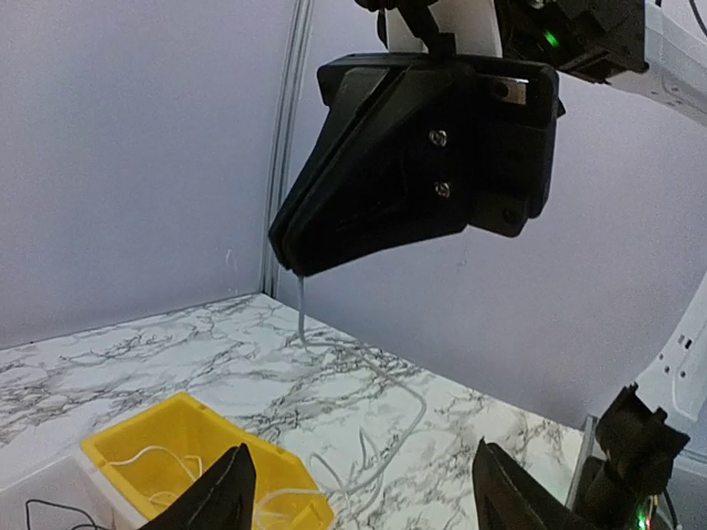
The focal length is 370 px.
> Tell me the distance from the camera to the spot at pixel [85, 303]. Give it in mm. Tell me briefly.
Looks like 534 millimeters.
> Does the spot at pixel [630, 470] lie beyond 190 millimeters of the camera?
yes
> 180 millimeters — is the spot at pixel [410, 156] closer than that to the camera?
yes
> So how far is the spot at pixel [246, 160] from the spot at pixel [280, 28] (mm)? Tell me briefly.
Approximately 312 millimeters.
